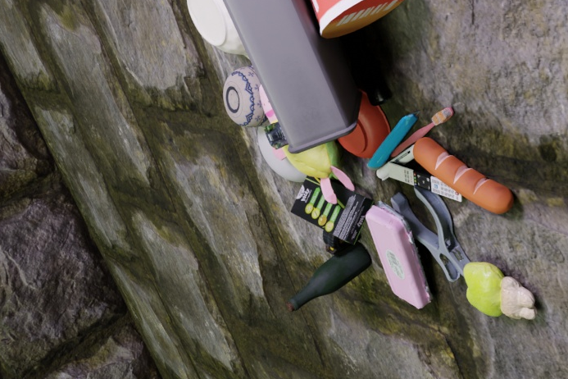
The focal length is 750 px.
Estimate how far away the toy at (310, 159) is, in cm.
123.6
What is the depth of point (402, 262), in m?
1.18
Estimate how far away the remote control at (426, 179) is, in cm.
109.4
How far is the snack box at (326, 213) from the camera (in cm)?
129.5
